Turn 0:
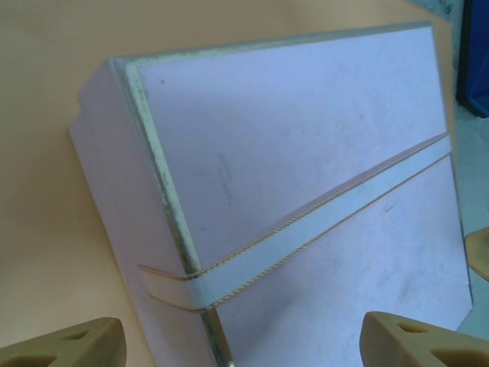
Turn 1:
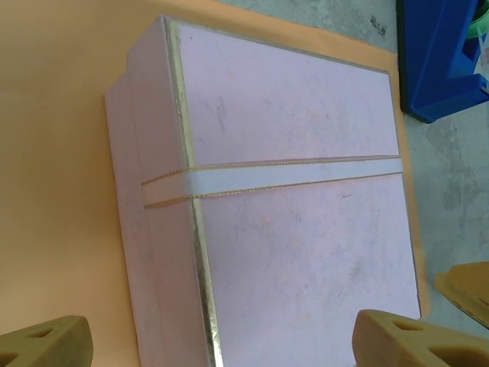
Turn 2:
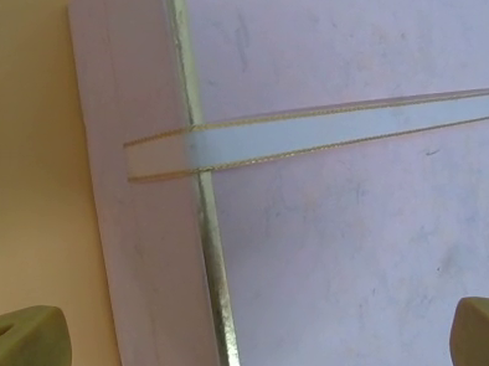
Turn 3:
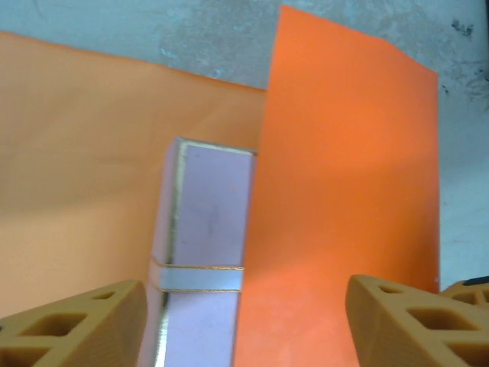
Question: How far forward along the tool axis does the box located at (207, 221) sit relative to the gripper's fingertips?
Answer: ~1.3in

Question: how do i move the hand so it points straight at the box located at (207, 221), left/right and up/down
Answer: 0.6in to the left / 0.1in up

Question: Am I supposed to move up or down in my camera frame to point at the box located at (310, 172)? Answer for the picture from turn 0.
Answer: Up

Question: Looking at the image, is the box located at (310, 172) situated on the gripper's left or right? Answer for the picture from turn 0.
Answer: Right

